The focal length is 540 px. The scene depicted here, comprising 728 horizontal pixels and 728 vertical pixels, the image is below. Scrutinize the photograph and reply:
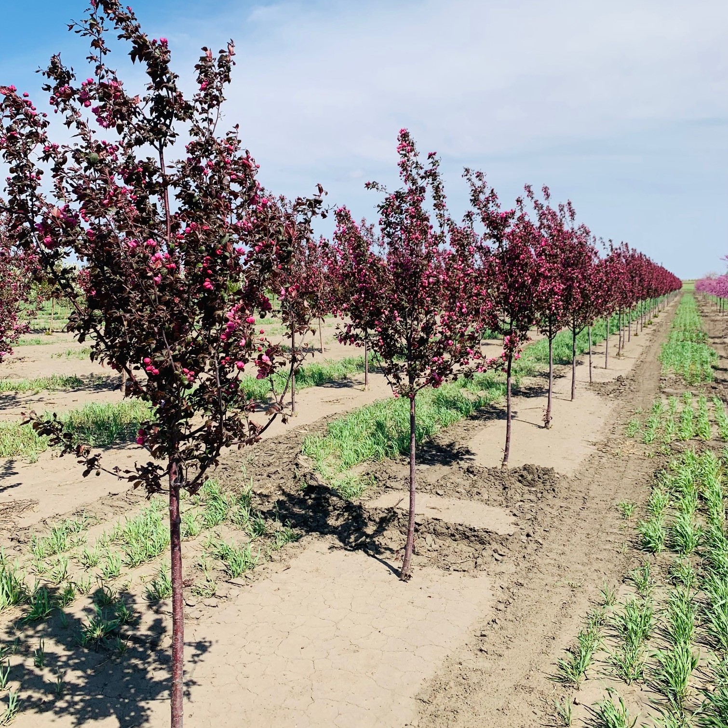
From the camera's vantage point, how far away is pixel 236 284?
3803 mm

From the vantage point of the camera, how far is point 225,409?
4109 mm

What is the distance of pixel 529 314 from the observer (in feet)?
36.0

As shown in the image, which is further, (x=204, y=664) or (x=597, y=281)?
(x=597, y=281)

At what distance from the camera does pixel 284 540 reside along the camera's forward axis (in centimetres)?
834

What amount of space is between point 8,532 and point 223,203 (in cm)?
752

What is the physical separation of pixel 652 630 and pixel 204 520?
6.58m

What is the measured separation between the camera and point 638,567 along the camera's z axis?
741 centimetres

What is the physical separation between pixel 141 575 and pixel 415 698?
4.07 meters

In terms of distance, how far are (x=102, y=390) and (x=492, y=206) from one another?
15.0 metres

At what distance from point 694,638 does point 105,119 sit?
743cm

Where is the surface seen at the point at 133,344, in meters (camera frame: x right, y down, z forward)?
(-1.67, -0.14, 3.88)

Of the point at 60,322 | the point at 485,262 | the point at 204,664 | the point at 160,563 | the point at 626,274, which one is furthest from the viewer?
the point at 60,322

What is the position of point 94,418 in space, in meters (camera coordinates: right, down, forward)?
(-7.28, 1.48, 14.48)

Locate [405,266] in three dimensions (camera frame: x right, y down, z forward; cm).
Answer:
(55, -130, 714)

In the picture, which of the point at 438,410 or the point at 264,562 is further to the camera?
the point at 438,410

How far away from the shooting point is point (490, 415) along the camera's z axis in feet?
51.9

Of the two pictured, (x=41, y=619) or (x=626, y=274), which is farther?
(x=626, y=274)

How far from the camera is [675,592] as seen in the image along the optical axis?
667cm

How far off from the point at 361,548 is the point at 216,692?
3.32 m

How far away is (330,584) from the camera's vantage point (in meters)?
7.29

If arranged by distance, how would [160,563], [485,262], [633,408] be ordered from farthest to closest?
1. [633,408]
2. [485,262]
3. [160,563]

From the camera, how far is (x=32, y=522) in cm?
888
